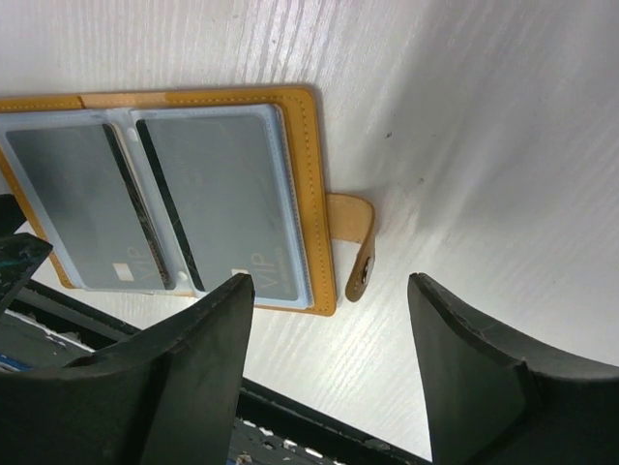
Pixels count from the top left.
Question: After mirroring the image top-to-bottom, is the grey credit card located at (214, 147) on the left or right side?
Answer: Left.

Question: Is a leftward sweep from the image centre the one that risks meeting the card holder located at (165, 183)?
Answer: Yes.

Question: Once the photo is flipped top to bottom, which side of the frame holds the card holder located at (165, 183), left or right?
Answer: Left.

